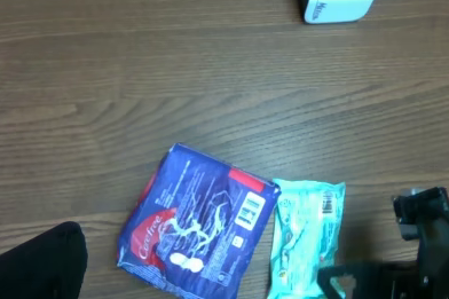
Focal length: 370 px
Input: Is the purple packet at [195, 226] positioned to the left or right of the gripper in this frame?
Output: left
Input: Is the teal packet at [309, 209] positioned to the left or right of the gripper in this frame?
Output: right
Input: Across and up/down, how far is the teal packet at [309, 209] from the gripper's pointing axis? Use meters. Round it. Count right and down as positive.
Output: (0.04, 0.20)
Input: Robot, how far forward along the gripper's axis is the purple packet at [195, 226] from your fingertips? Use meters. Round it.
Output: 0.19
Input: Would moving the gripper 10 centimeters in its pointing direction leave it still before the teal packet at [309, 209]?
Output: Yes
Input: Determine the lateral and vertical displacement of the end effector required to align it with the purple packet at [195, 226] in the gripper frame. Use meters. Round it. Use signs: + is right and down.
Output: (-0.07, 0.17)
